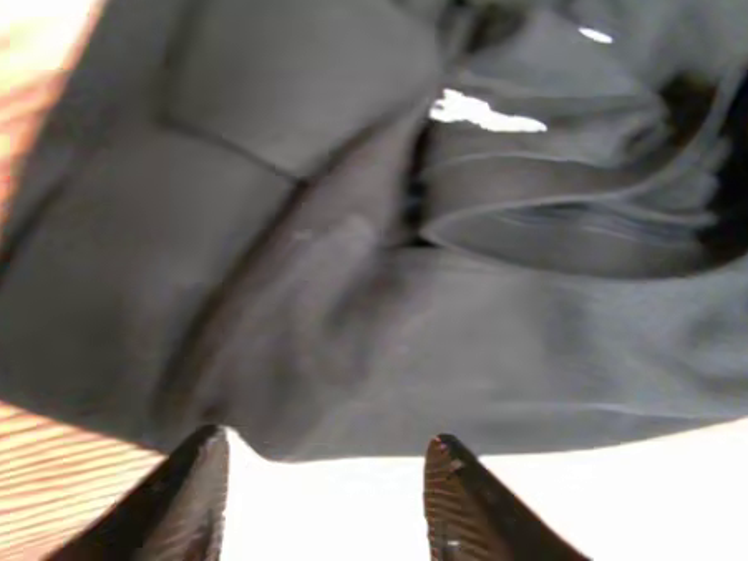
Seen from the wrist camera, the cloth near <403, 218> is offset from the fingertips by 0.026 m to the right.
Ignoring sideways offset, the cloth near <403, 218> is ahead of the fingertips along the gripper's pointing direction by 0.105 m.
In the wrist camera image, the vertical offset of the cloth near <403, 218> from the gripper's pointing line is 0.004 m up.
